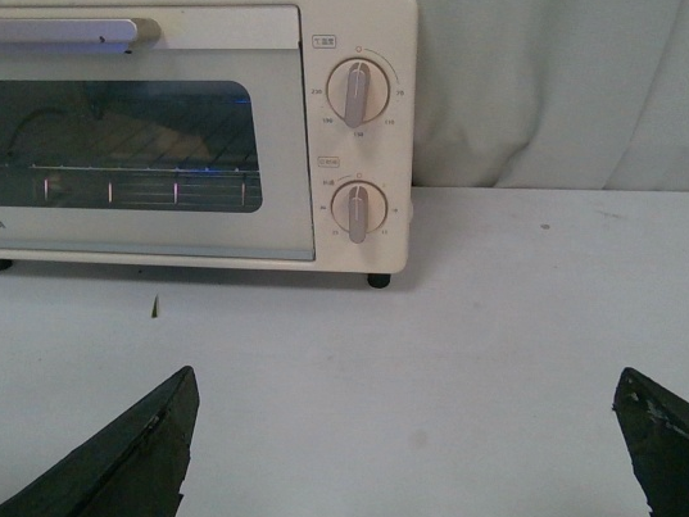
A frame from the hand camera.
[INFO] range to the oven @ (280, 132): 31 centimetres.
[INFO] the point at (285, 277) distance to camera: 40 centimetres.
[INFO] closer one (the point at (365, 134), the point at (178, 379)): The point at (178, 379).
